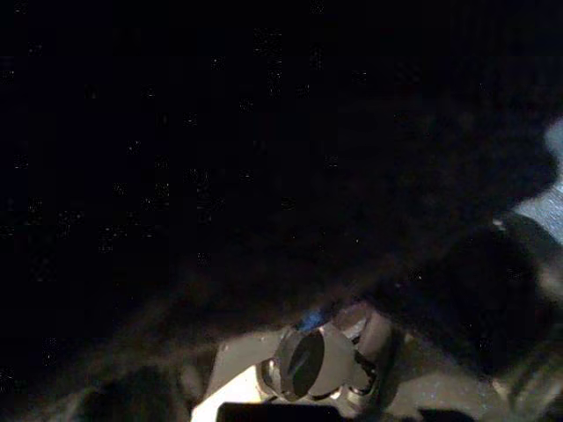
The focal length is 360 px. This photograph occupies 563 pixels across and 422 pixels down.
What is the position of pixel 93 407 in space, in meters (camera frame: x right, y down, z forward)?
(-0.035, 0.038, 0.067)

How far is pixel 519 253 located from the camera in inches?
2.92

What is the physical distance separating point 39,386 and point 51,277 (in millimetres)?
16

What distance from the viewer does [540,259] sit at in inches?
2.86

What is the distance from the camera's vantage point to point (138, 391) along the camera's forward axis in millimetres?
70

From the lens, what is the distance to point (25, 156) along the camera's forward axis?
0.04m

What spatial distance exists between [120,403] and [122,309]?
2.4 centimetres

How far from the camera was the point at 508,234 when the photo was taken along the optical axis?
7.6 centimetres

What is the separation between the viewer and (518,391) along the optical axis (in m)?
0.07

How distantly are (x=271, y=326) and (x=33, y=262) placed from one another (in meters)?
0.04

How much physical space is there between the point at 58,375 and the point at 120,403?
0.02 metres

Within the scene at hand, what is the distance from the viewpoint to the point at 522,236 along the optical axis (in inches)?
2.97

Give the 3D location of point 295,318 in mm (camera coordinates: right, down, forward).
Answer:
(2, 20, 65)

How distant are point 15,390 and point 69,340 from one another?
15 millimetres

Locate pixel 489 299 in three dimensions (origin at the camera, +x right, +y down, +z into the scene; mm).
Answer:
(47, 21, 80)

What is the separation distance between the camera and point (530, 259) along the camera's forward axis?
0.240ft

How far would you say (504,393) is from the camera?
0.08 m

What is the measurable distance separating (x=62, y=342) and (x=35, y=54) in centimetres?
4.2
